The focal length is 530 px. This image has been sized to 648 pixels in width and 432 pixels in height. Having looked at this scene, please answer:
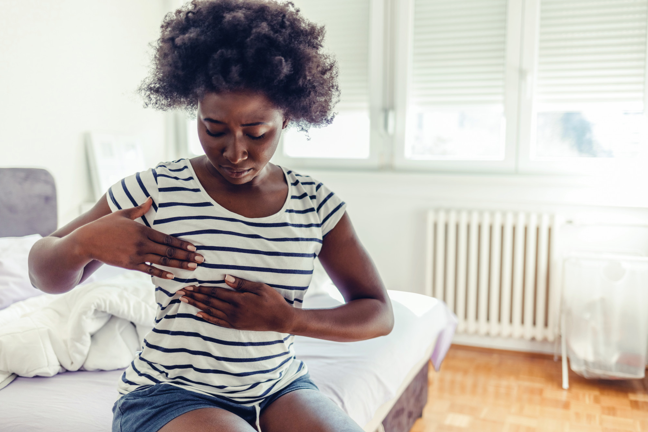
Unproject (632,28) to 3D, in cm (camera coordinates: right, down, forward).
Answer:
(145, -88, 250)

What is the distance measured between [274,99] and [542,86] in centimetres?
213

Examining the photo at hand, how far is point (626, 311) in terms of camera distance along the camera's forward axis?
2286 mm

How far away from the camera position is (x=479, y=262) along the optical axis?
2749 mm

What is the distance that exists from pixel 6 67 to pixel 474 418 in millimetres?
2385

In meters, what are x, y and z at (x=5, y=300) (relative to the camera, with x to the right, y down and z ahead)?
(-1.01, 0.27, 1.69)

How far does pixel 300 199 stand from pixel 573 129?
6.95 ft

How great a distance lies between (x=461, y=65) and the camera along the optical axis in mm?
2780

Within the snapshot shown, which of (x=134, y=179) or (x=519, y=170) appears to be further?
(x=519, y=170)

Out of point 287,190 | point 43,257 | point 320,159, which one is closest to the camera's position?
point 43,257

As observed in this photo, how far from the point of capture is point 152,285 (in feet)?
5.37

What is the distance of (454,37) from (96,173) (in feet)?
6.48

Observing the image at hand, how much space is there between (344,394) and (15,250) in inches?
50.5

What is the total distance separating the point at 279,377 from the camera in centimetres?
94

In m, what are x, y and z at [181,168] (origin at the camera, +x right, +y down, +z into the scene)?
(-0.25, -0.08, 0.95)

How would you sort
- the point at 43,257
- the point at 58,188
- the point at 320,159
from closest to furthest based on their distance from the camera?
the point at 43,257
the point at 58,188
the point at 320,159

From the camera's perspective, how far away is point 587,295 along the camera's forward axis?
2.35m

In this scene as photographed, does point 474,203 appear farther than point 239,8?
Yes

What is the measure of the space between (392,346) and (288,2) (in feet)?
3.42

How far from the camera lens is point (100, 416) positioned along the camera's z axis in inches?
45.1

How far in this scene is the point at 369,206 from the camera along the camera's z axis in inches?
117

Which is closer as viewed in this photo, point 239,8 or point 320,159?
point 239,8

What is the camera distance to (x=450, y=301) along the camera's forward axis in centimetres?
281
